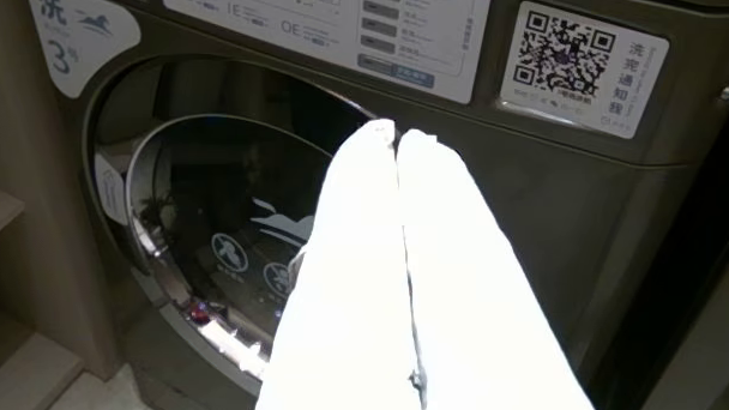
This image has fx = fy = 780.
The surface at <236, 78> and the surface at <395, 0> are 196 mm apart.
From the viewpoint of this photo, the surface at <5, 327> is 1427 mm away.
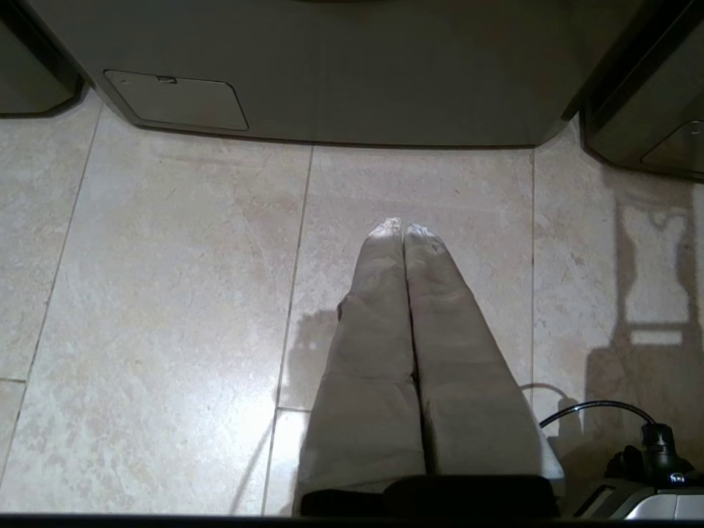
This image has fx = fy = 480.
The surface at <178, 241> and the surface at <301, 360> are 242 mm apart.
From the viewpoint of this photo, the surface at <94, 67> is 579 mm away.
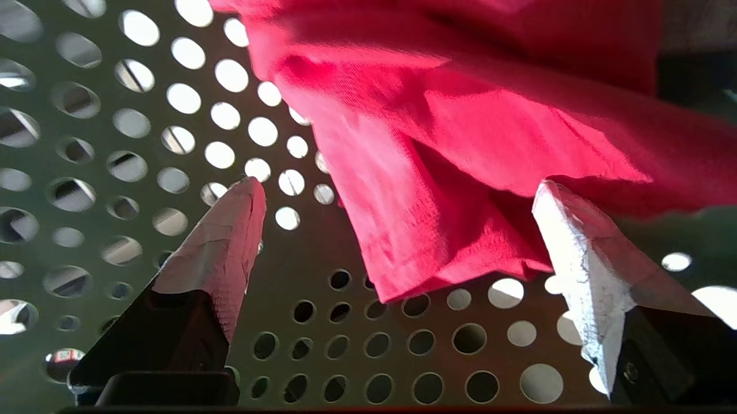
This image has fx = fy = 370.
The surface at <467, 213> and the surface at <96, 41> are 203 mm apart.
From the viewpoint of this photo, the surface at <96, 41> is 184 mm away.
